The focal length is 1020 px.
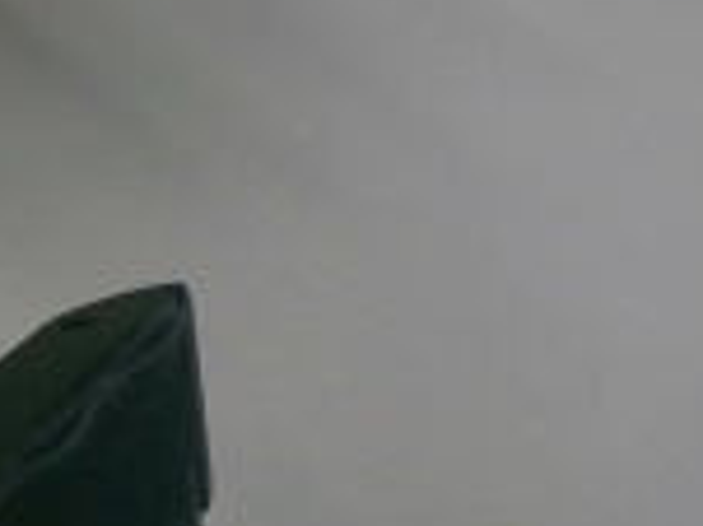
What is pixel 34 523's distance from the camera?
7.2cm

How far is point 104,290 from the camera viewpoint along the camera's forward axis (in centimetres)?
19.1

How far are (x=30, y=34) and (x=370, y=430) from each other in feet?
0.421

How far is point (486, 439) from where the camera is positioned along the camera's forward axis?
169 millimetres

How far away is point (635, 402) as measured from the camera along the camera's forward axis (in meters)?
0.174

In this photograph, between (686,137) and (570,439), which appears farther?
(686,137)

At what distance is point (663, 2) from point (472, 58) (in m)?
0.064

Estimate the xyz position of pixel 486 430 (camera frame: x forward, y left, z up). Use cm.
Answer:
(17.0, -2.3, -2.8)

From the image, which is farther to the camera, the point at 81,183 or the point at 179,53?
the point at 179,53

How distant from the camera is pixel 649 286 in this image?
19.4 cm

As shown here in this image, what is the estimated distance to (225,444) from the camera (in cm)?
16.9

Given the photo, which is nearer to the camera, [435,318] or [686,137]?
[435,318]

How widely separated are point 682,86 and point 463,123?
0.059 m

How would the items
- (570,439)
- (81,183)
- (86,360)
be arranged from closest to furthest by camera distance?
(86,360) < (570,439) < (81,183)

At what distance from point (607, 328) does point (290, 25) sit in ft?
0.369

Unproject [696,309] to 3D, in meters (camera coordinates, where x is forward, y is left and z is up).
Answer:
(0.190, -0.067, -0.009)

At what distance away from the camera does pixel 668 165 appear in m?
0.219

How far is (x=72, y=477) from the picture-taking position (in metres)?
0.076

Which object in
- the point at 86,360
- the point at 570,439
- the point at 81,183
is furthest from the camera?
the point at 81,183

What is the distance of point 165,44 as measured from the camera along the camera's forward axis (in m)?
0.242

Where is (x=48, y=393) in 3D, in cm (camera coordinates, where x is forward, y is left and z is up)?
(7.9, 2.1, -0.9)

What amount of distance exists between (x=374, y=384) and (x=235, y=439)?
25mm

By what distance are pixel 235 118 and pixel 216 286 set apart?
0.157ft
